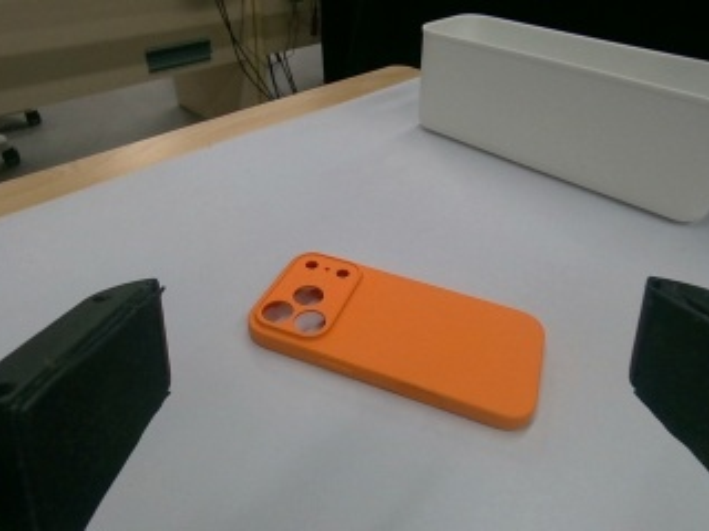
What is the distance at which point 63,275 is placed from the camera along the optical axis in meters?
0.295

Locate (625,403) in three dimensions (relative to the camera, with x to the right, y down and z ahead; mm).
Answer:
(135, 69, 239)

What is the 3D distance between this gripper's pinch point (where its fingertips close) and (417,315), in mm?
155

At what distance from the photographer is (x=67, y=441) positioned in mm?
61

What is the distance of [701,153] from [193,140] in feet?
1.435

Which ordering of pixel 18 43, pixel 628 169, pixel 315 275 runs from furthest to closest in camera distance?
pixel 18 43
pixel 628 169
pixel 315 275

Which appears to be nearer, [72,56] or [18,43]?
[18,43]

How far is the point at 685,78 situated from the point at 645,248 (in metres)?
0.167

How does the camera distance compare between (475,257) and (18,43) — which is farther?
(18,43)

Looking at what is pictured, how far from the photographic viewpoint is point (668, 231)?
0.362 meters

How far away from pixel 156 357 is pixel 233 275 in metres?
0.225

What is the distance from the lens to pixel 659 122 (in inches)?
13.40

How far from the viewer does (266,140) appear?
45.5cm

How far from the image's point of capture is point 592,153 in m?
0.382

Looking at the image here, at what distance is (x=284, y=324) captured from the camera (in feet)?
0.827

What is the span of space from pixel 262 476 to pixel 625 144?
0.342 m

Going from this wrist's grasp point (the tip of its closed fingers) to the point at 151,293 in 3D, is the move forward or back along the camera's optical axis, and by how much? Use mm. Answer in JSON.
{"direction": "back", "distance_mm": 34}

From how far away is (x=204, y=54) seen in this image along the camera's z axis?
1.499 metres

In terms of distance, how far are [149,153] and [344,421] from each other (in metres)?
0.358

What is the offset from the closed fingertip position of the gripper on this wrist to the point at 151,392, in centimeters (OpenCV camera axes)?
(-4.3, 1.4, -3.2)

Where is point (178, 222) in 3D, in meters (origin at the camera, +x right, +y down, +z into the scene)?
(-0.127, -0.031, 0.344)

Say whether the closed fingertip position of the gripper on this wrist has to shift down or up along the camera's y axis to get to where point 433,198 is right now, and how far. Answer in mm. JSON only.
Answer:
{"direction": "up", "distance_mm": 62}

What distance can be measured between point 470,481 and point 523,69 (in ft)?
1.047

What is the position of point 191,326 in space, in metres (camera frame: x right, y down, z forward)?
(-0.091, 0.034, 0.267)

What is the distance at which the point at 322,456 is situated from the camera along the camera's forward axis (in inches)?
8.29

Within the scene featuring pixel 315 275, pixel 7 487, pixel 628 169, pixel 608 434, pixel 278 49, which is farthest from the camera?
pixel 278 49

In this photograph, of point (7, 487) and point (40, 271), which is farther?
point (40, 271)
